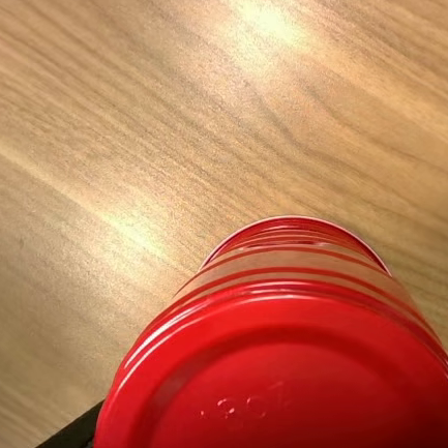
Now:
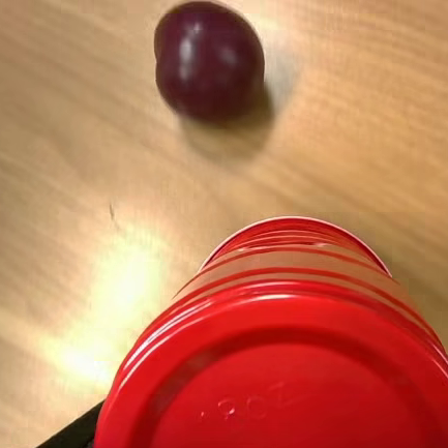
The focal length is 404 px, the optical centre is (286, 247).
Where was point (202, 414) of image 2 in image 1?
moved
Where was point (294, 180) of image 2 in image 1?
out of view
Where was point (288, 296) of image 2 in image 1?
moved
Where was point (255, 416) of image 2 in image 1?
moved
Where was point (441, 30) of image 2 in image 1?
out of view
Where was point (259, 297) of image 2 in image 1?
moved
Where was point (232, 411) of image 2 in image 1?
moved
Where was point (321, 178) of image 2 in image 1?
out of view
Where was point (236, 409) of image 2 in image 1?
moved
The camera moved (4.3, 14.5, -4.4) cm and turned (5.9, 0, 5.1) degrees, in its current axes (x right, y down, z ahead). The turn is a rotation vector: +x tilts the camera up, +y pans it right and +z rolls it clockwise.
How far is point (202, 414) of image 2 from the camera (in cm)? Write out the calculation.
Match in image 1: it moved, so can't triangulate
Depth by eye ≈ 6.6 cm
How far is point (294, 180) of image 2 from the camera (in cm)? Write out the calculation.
Match in image 1: out of view, so can't triangulate
Depth by eye ≈ 20.7 cm
